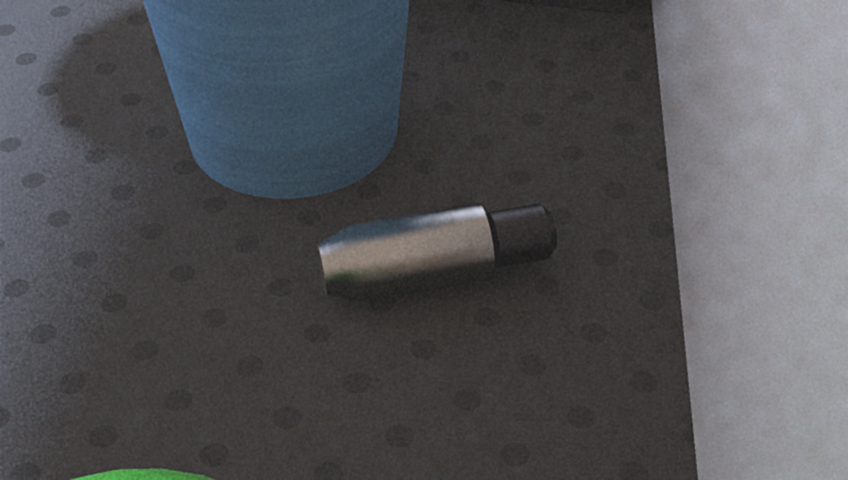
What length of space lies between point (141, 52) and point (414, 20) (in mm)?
69

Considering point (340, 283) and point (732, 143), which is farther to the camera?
point (340, 283)

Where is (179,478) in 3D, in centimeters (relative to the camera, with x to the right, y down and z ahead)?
(-3.1, 3.0, 15.8)

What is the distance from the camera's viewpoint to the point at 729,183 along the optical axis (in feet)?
0.67

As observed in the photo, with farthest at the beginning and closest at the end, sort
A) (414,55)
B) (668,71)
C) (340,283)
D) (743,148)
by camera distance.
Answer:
(414,55) > (668,71) > (340,283) > (743,148)

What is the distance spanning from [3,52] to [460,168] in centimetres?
12.2

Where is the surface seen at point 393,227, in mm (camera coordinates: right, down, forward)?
(-6, -2, 246)

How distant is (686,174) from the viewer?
251mm

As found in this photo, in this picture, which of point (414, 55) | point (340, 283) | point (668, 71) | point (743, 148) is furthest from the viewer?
point (414, 55)

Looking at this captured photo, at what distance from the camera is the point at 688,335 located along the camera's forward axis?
0.786 ft

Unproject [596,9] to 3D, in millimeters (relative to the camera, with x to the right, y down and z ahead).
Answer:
(44, -59, 324)

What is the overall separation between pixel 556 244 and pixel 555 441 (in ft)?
0.14

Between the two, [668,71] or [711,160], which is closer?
[711,160]

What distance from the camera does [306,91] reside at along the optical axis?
252 mm

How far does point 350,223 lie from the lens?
0.27 metres

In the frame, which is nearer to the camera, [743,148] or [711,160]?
[743,148]

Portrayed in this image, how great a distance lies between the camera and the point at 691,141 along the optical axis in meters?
0.25

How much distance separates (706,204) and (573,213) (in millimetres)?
49

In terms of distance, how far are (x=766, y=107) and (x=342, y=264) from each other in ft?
0.31

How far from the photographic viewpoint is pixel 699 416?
223 mm

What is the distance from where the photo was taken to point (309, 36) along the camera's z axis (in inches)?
9.52

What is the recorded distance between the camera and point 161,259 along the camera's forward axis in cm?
26.2

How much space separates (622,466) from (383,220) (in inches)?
2.61
